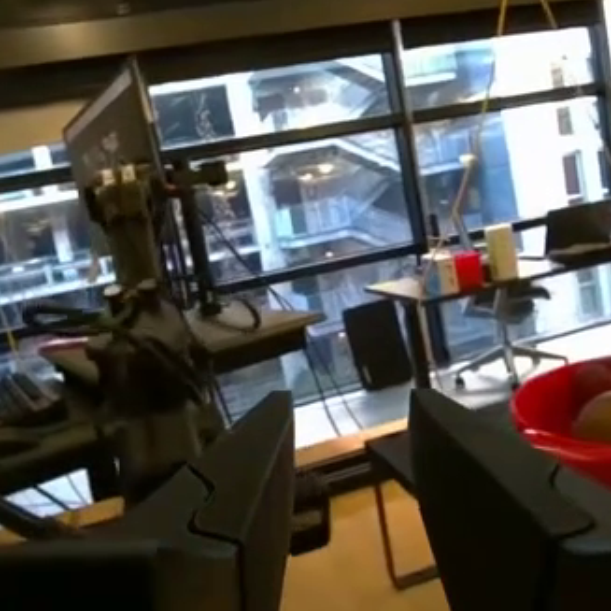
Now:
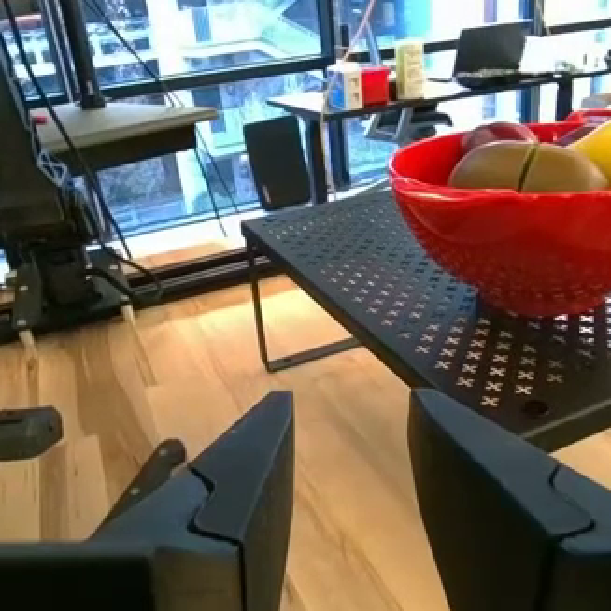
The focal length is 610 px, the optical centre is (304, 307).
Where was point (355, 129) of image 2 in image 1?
[452, 308]
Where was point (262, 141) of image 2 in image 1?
[361, 324]
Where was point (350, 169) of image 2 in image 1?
[449, 345]
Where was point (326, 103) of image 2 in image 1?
[422, 290]
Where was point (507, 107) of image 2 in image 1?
[604, 278]
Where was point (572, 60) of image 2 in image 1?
out of view
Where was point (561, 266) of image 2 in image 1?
out of view
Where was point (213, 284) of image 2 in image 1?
[332, 488]
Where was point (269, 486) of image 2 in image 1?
on the gripper
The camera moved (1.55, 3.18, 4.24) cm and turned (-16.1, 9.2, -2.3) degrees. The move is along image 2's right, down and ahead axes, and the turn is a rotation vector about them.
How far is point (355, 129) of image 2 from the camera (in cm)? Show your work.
Match in image 1: (452, 308)
Lens distortion: small
Corrected for the turn = (452, 308) rotated by (16.1, -9.2, 2.3) degrees = (358, 138)
Shift in y = 138 - 129 = 9 px, too small to triangulate
Depth by eye ~ 352.8 cm
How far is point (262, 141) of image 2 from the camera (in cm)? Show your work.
Match in image 1: (361, 324)
Lens distortion: small
Corrected for the turn = (361, 324) rotated by (16.1, -9.2, 2.3) degrees = (265, 149)
Shift in y = 149 - 141 = 8 px, too small to triangulate
Depth by eye ~ 346.6 cm
